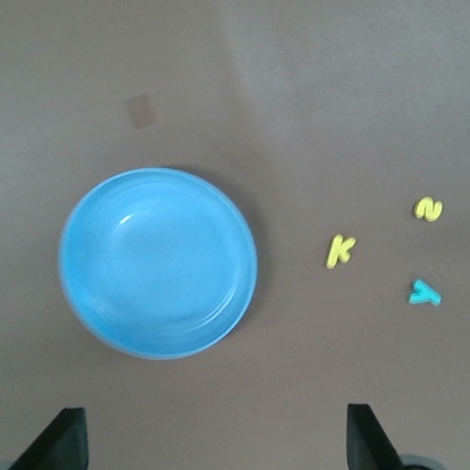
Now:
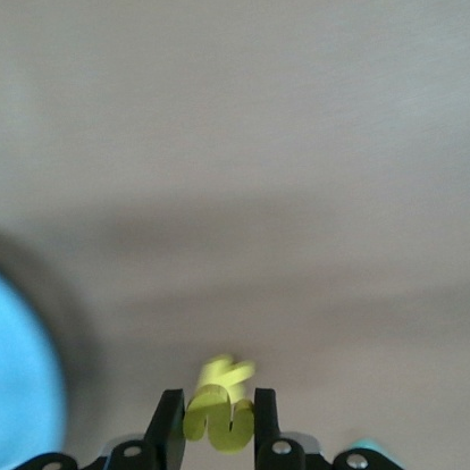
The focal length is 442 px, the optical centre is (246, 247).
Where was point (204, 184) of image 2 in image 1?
[329, 137]
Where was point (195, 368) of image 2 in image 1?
[324, 243]
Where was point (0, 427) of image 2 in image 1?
[212, 287]
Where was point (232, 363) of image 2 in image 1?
[344, 238]
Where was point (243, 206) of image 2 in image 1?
[350, 148]
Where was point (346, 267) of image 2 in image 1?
[406, 178]
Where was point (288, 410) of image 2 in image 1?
[376, 264]
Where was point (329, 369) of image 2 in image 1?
[398, 237]
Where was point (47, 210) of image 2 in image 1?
[241, 158]
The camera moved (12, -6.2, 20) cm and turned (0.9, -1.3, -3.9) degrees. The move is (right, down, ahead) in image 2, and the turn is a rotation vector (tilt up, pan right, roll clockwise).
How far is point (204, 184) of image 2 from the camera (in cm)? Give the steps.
Same point in image 1: (329, 137)
Lens distortion: small
Corrected for the turn = (329, 137) rotated by (-0.9, 1.3, 3.9) degrees = (346, 150)
Parallax in x = 346 - 204 = 142 px
Pixels from centre = 346 - 246 = 100 px
Depth = (focal length × move right - pixels from centre × move ahead) / parallax = (442 × 12 - 100 × 20) / 142 = (5304 - 2000) / 142 = 3304 / 142 = 23.3 cm
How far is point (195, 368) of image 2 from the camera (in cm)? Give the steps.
Same point in image 1: (324, 243)
Lens distortion: small
Corrected for the turn = (324, 243) rotated by (-0.9, 1.3, 3.9) degrees = (334, 256)
Parallax in x = 334 - 195 = 139 px
Pixels from centre = 334 - 246 = 88 px
Depth = (focal length × move right - pixels from centre × move ahead) / parallax = (442 × 12 - 88 × 20) / 139 = (5304 - 1760) / 139 = 3544 / 139 = 25.5 cm
